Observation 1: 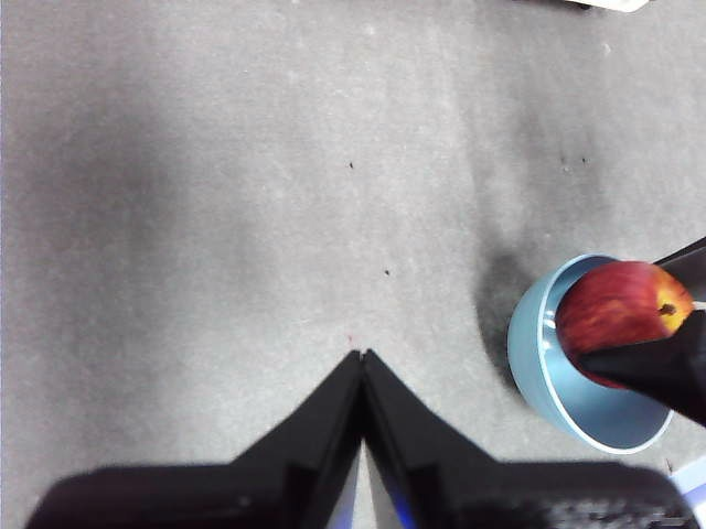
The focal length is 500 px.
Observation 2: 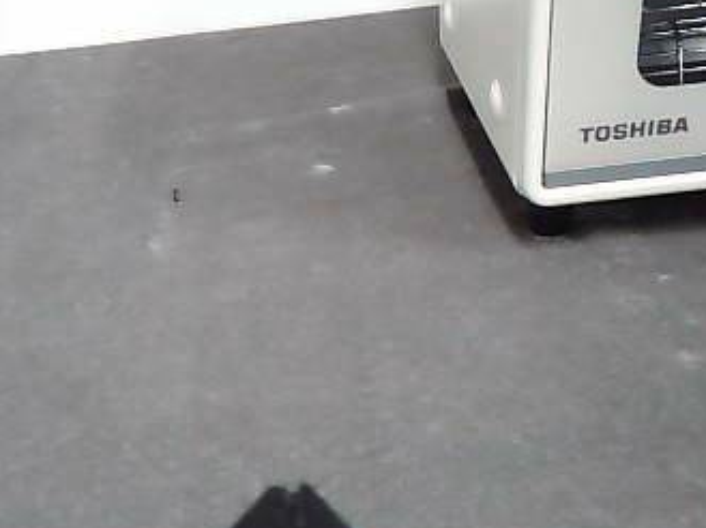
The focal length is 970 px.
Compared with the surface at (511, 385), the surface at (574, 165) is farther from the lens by 2.2 inches.
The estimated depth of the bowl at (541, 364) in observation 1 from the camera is 11.6 inches.
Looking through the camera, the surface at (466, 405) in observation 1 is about 12.6 inches away.
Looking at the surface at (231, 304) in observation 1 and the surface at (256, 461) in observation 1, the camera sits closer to the surface at (256, 461) in observation 1.
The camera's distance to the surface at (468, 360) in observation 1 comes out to 13.0 inches.
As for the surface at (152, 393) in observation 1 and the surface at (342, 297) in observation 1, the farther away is the surface at (342, 297) in observation 1.
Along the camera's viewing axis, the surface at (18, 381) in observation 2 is 14.1 inches out.
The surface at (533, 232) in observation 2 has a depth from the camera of 16.9 inches.
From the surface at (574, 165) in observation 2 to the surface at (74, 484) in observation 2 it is 8.9 inches.
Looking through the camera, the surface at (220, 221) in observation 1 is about 11.0 inches away.
